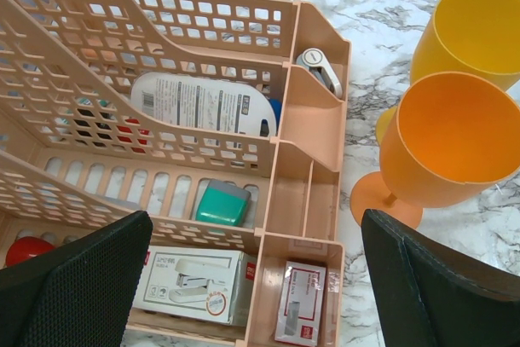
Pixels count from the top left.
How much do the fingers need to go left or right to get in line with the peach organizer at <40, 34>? 0.136 meters left.
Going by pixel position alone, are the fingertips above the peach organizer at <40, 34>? No.
